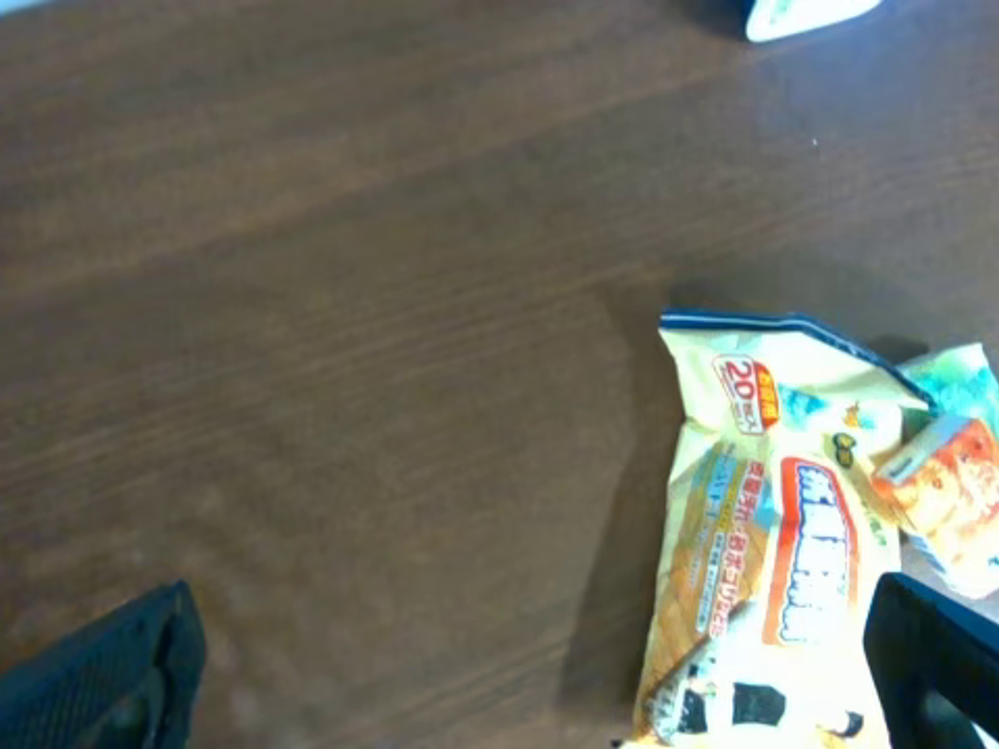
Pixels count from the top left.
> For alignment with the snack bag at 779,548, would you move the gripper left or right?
Compared with the jaws, the snack bag at 779,548 is off to the right.
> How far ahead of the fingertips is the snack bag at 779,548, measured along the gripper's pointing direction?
Along the gripper's pointing direction, the snack bag at 779,548 lies ahead of the fingertips by 16.0 centimetres.
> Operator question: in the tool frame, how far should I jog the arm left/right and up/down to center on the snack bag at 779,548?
To center the snack bag at 779,548 on the tool axis, the gripper moves 10.4 centimetres to the right and 12.4 centimetres down.
